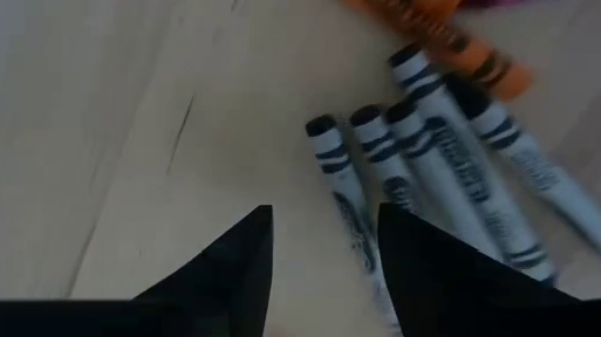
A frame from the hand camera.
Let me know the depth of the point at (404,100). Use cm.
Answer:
11 cm
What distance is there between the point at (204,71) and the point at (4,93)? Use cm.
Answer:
6 cm
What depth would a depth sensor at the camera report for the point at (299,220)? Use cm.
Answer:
12 cm
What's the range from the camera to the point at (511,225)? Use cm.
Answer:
11 cm
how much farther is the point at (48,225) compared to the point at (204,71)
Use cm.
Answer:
2 cm
